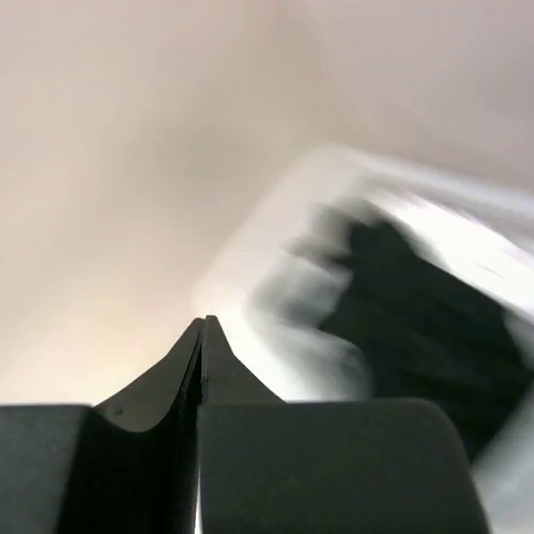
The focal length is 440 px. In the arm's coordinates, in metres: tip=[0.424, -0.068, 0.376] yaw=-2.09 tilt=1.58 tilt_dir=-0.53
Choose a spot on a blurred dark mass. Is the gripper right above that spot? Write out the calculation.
Blurred dark mass: at (424, 323)
Spot straight below the gripper: (420, 488)
Gap right in the image ≈ 0.040 m
Gap up in the image ≈ 0.121 m
Image right, in the arm's axes = (cos(yaw), sin(yaw)) = (cos(-2.09), sin(-2.09)) = (-0.496, -0.868)
Image up, in the arm's axes = (-sin(yaw), cos(yaw)) = (0.868, -0.496)
Move = gap right × image right + gap up × image up = 0.040 × (-0.496, -0.868) + 0.121 × (0.868, -0.496) = (0.085, -0.095) m
Goal = tip + move = (0.424, -0.068) + (0.085, -0.095) = (0.509, -0.163) m
Distance to move = √(0.085² + (-0.095)²) = 0.127 m
Lined up (within 0.02 m)? 0.127 ≥ 0.02, so no
